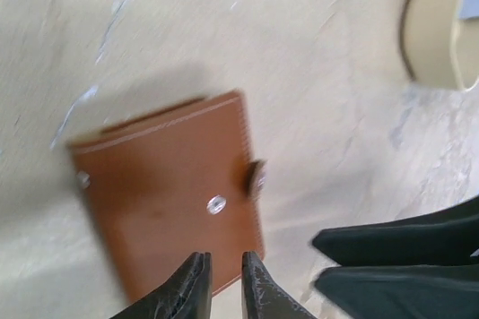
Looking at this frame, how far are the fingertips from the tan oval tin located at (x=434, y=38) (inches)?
Straight-line range from the fingertips to the tan oval tin located at (x=434, y=38): 9.9 in.
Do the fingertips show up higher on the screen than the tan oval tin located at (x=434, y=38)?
No.
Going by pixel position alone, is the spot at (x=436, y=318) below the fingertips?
Yes.
